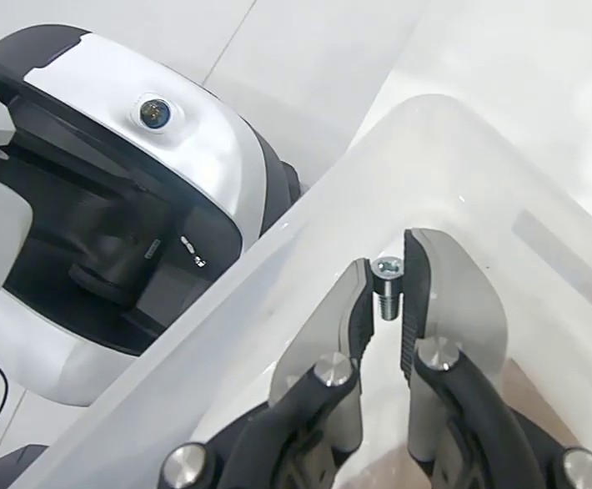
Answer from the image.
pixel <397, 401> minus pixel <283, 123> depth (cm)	-88.4
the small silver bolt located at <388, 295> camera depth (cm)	11.1
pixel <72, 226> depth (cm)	75.6
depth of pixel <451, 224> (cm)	22.1
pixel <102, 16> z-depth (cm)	133.8
